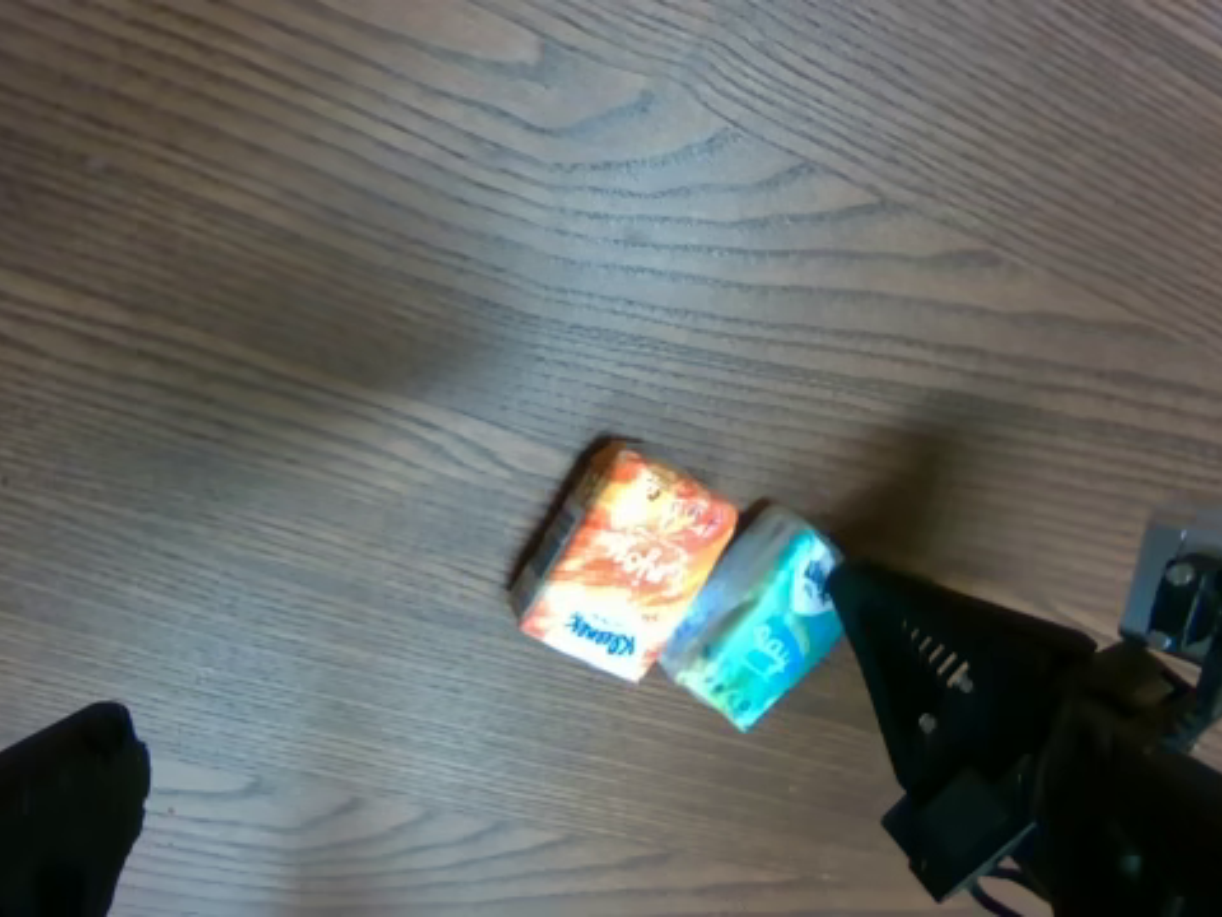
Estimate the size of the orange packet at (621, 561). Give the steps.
Physical size ≈ 7.6 cm
Edge pixels: (567, 654), (675, 470)
Size in pixels = √((675 - 567)² + (654 - 470)²) = 213 px
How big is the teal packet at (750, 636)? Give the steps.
Physical size ≈ 7.4 cm
Edge pixels: (704, 699), (824, 538)
Size in pixels = √((824 - 704)² + (699 - 538)²) = 201 px
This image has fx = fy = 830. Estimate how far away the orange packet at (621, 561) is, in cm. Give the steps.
Distance = focal length · physical size / size in pixels = 830 · 7.6 / 213 = 29.6 cm
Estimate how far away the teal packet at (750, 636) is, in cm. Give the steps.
Distance = focal length · physical size / size in pixels = 830 · 7.4 / 201 = 30.6 cm
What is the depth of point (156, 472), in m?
0.276
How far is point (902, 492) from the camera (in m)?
0.330
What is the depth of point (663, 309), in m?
0.289
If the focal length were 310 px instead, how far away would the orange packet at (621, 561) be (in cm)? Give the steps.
Distance = focal length · physical size / size in pixels = 310 · 7.6 / 213 = 11.1 cm
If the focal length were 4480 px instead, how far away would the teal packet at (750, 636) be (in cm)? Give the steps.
Distance = focal length · physical size / size in pixels = 4480 · 7.4 / 201 = 164.9 cm
